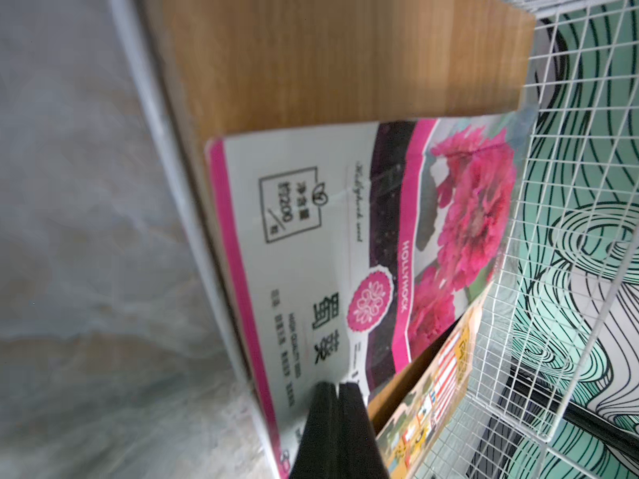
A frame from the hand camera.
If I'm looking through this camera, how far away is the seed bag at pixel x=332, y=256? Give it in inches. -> 3.3 in from the camera.
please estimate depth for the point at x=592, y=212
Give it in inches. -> About 10.0 in.
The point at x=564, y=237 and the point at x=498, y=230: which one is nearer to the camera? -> Closer: the point at x=498, y=230
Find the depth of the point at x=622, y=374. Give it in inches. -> I'd say 15.5 in.
